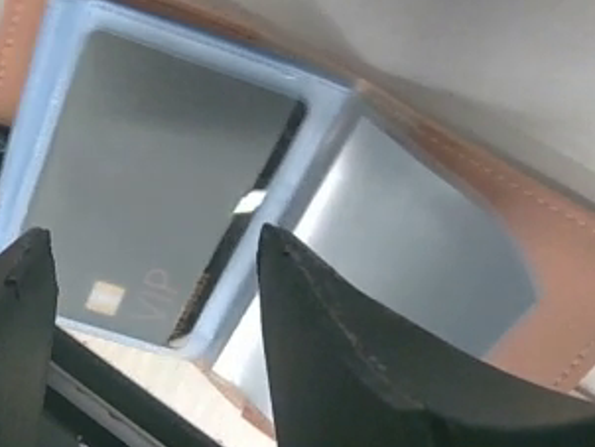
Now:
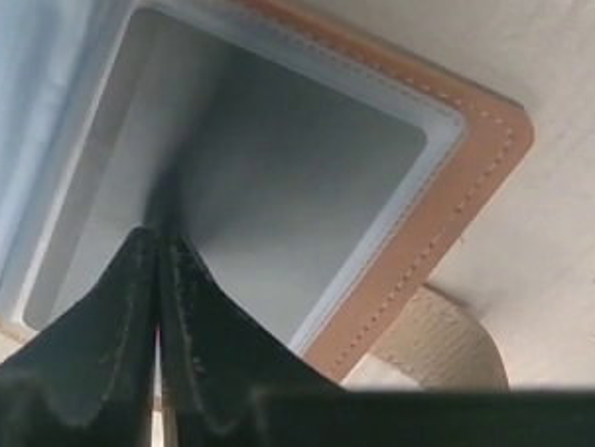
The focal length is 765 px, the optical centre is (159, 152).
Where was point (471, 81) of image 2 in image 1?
out of view
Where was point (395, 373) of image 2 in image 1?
out of view
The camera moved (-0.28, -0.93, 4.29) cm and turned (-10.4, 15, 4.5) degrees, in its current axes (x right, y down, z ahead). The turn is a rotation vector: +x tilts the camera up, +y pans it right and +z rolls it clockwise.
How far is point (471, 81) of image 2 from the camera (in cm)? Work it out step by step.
In image 1: out of view, so can't triangulate
Depth ≈ 12.6 cm
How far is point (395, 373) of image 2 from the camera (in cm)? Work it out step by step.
In image 1: out of view, so can't triangulate
Depth ≈ 16.6 cm
